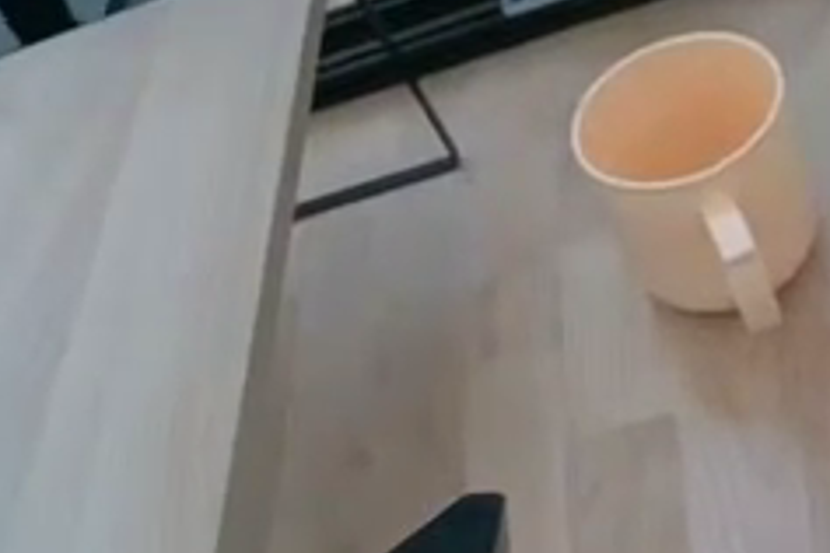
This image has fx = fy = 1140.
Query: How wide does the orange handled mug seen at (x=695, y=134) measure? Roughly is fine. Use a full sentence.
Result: Edge to edge, the orange handled mug seen at (x=695, y=134) spans 8 cm.
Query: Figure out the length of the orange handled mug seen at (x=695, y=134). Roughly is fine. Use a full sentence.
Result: The longest visible dimension of the orange handled mug seen at (x=695, y=134) is 11 cm.
